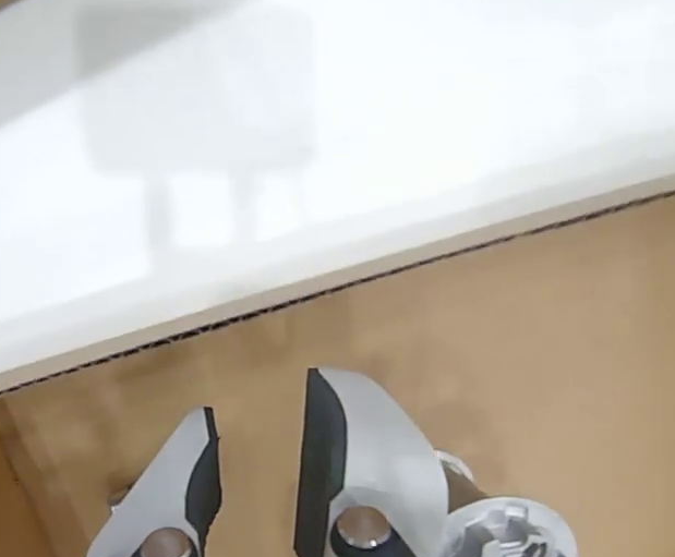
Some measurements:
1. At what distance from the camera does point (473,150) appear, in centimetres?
It's roughly 19.2 cm from the lens.
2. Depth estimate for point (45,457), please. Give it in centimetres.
Point (45,457) sits about 16.3 cm away.
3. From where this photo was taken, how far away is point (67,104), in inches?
Roughly 6.3 in from the viewpoint.
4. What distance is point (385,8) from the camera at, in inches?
About 7.1 in.
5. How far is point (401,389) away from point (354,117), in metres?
It comes to 0.094 m.
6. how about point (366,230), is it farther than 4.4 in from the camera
Yes.
